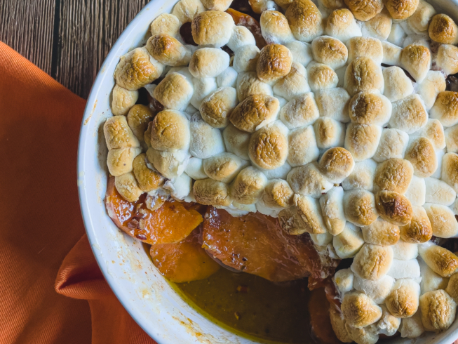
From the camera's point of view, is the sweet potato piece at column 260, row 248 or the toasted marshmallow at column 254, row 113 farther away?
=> the sweet potato piece
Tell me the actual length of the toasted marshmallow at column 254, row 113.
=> 2.3 cm
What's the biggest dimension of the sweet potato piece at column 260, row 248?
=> 7.2 cm
